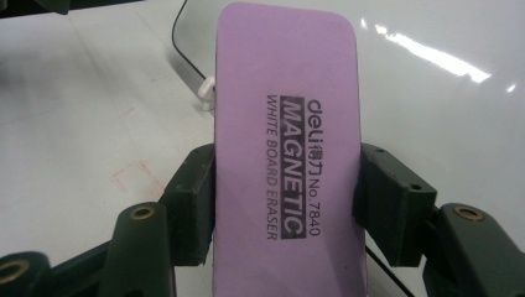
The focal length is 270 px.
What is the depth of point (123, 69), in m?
0.324
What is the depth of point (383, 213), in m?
0.073
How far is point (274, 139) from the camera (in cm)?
8.0
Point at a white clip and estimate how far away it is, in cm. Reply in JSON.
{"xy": [207, 92], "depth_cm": 26.1}
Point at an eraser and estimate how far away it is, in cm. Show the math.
Location: (289, 238)
Edges: (216, 150), (359, 150)
Span in the image = 359 − 216 = 143 px
Actual span ≈ 4.4 cm
Depth = focal length × actual span / span in the image = 270 × 4.4 / 143 = 8.3 cm
